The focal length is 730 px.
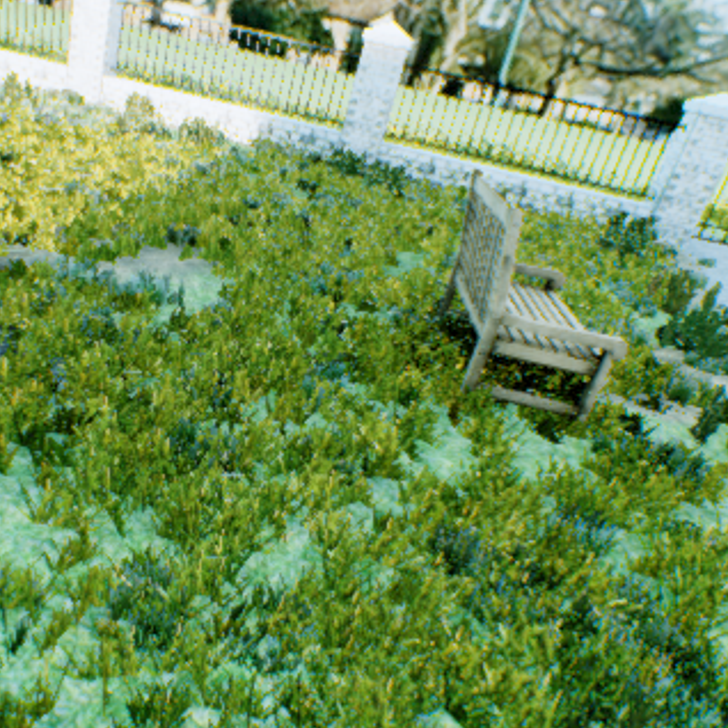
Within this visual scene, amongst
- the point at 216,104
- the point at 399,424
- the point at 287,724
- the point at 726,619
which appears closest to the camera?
the point at 287,724

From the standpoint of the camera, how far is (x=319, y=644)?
279 cm

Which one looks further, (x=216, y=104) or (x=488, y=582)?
(x=216, y=104)

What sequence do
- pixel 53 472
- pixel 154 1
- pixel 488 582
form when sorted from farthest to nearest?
1. pixel 154 1
2. pixel 488 582
3. pixel 53 472

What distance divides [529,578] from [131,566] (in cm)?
183

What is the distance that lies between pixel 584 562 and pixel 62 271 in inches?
164

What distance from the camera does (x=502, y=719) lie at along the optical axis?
2.83 metres

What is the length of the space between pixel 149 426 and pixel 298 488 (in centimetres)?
92

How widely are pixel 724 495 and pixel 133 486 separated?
3.93 metres

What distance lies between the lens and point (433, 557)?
3468mm

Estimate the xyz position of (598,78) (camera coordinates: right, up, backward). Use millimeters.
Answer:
(18339, 23226, -65313)

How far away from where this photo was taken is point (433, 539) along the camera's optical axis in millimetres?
3655

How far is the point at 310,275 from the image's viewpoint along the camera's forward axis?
6.99 metres

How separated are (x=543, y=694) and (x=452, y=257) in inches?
251

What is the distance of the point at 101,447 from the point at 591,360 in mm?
3386

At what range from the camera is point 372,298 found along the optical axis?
6813 millimetres

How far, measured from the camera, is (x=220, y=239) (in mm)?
7334

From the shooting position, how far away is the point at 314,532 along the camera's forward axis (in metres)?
3.46

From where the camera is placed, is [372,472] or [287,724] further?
[372,472]

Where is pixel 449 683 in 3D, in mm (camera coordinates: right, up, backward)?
(314, -1272, -2996)

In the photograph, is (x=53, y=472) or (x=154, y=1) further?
(x=154, y=1)

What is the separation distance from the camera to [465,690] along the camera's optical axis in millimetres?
2797

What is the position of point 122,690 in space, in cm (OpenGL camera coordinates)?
(-85, -115, -244)
